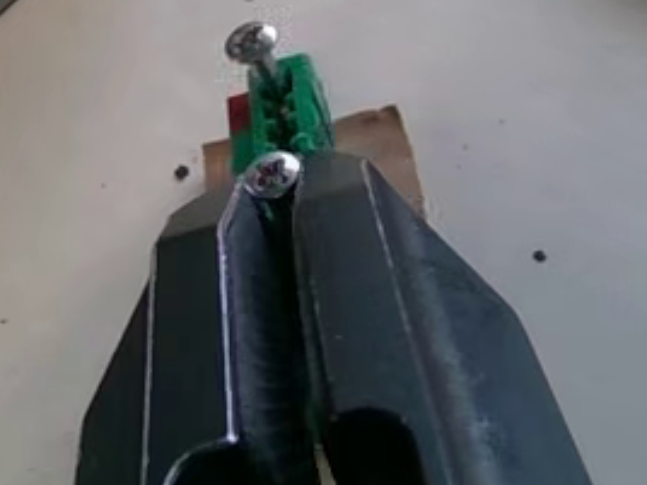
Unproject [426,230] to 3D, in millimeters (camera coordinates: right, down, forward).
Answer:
(9, -1, 88)

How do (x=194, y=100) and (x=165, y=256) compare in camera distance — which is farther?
(x=194, y=100)

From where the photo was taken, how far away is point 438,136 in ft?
0.43

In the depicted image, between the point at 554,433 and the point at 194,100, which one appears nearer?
the point at 554,433

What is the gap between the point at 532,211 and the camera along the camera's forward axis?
12.2 cm

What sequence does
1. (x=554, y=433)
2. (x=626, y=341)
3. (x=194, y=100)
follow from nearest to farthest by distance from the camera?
(x=554, y=433) < (x=626, y=341) < (x=194, y=100)

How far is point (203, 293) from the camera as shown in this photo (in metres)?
0.08

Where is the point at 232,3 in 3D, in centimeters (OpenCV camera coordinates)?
(-1.5, -4.0, 15.6)

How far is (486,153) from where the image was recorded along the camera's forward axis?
12.8 cm

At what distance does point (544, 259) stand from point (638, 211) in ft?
0.04

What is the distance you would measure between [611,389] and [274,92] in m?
0.05

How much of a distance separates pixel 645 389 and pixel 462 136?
4.1 centimetres

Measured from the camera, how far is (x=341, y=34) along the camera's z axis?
146mm

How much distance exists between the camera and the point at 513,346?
0.248 ft

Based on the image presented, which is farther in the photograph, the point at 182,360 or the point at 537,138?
the point at 537,138

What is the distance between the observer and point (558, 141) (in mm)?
126

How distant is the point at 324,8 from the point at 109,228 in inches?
1.92

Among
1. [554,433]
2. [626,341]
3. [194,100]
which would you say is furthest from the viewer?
[194,100]

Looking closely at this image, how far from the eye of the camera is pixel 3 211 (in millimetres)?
147

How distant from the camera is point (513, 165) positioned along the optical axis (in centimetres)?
12.6

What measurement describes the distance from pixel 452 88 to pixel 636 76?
24 mm

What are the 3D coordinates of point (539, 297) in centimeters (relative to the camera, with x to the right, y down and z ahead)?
(2.5, 0.6, 11.7)
